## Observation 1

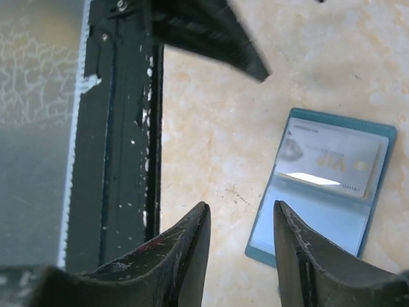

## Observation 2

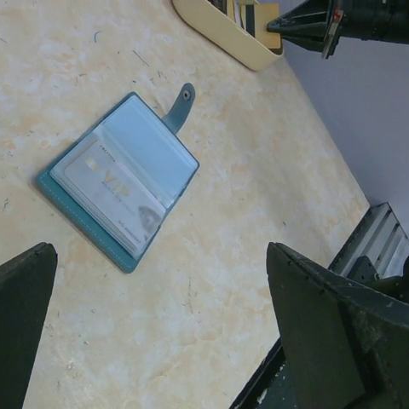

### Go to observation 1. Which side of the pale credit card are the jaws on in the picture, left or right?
left

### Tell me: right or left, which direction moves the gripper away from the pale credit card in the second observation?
right

